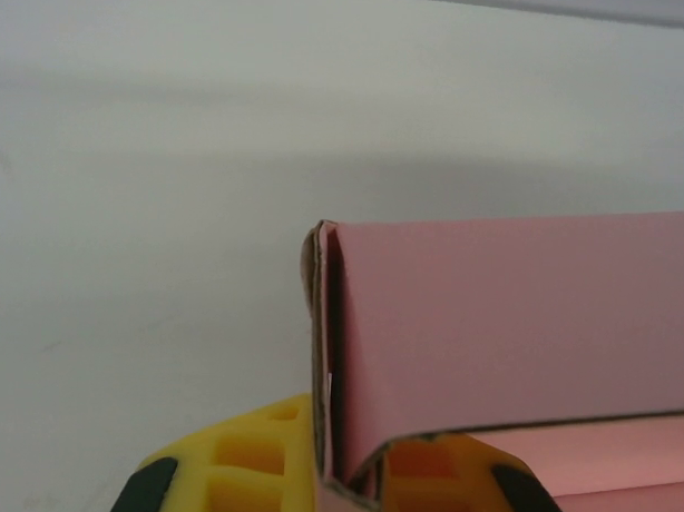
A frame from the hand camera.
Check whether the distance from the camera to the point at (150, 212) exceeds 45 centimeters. no
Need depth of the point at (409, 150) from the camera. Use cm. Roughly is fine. 31 centimeters
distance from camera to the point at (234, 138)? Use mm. 293 millimeters
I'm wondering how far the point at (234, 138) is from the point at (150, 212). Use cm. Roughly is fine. 8 centimeters
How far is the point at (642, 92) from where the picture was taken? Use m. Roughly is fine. 0.38 meters
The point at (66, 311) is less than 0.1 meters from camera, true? no
